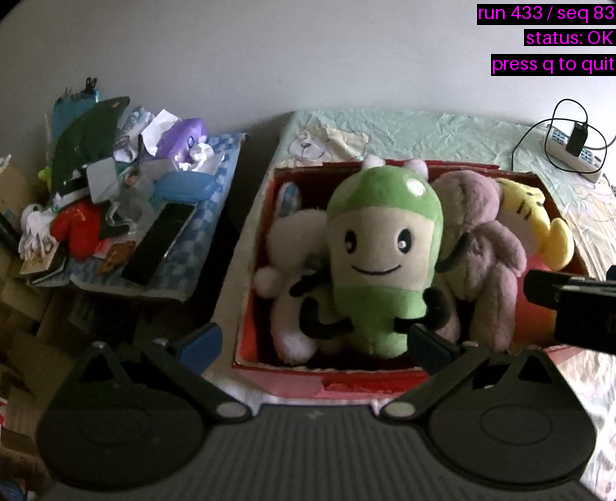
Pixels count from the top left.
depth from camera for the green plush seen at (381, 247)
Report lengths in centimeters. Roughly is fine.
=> 16 cm
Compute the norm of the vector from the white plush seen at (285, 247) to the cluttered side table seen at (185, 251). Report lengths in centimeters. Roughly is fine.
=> 27 cm
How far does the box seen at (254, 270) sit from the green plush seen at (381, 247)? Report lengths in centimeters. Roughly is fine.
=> 9 cm
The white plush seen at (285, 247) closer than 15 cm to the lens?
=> no
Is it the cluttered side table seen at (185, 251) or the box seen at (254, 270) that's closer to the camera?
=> the box
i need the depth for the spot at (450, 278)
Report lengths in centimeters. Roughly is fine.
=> 20 cm
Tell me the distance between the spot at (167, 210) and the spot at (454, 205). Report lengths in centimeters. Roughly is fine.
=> 45 cm
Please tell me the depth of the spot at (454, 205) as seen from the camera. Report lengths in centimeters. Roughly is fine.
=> 20 cm
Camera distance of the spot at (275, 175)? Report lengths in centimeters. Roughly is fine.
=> 27 cm
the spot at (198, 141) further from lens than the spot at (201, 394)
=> yes
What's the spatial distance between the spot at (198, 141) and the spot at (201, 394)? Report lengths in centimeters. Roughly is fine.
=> 62 cm
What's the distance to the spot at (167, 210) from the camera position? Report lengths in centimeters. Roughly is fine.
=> 46 cm
